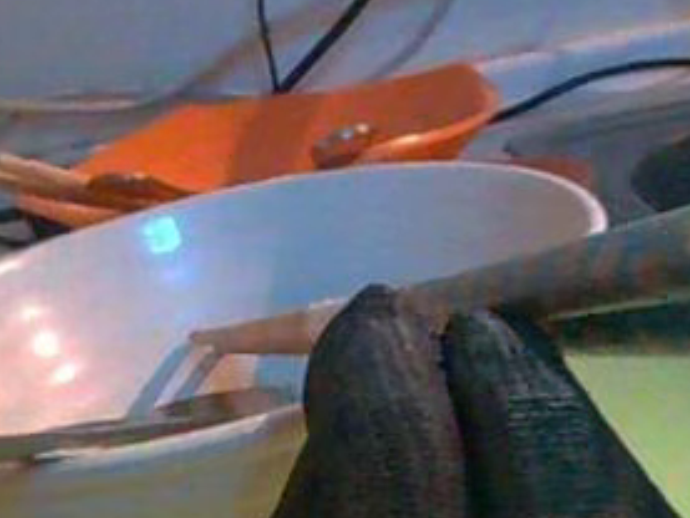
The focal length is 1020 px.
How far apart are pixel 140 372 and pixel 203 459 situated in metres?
0.122

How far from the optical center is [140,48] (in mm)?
569

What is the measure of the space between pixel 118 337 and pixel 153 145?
0.219 metres

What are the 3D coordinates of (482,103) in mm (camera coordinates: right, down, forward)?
(54, -61, 398)

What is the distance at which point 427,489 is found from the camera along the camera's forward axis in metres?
0.067

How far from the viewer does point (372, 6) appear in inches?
22.67

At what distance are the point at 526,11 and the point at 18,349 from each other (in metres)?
0.424

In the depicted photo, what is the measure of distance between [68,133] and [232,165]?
0.516 feet

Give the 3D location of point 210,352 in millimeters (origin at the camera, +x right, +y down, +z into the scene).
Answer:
(-34, 24, 251)

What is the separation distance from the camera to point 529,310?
0.104 m

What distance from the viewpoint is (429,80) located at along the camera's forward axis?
17.59 inches

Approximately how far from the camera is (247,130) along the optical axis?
47.5 cm

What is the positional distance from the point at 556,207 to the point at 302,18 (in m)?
0.382

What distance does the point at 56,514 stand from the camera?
0.142 m

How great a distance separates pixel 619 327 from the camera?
10.0 centimetres

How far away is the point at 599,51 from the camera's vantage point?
59.3cm

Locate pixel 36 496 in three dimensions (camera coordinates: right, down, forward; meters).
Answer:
(-0.043, 0.033, 0.140)

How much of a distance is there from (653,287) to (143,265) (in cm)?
19.4
